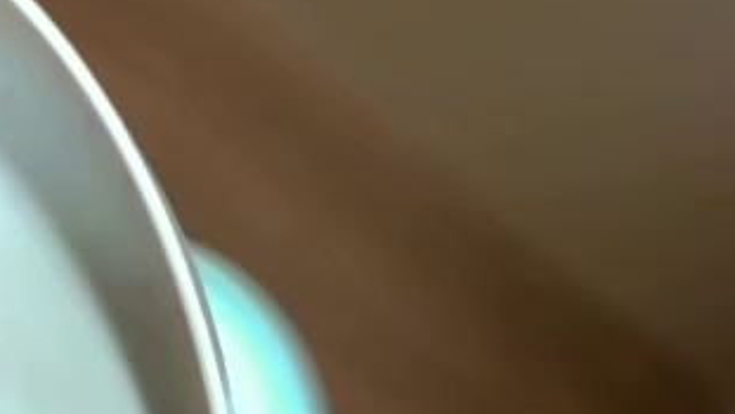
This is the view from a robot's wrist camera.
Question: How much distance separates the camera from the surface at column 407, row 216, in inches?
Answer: About 23.9 inches.

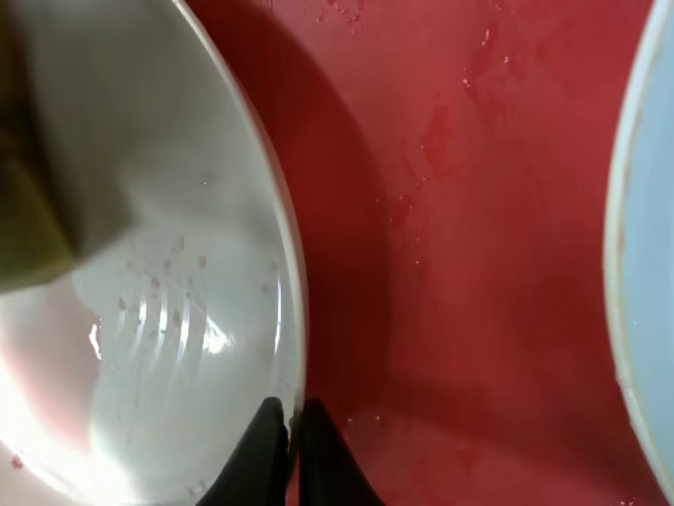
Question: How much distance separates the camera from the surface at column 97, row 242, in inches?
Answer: About 4.4 inches.

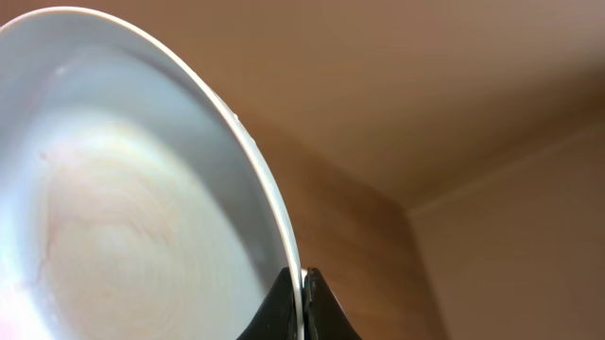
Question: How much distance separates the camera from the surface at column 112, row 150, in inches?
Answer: About 5.1 inches.

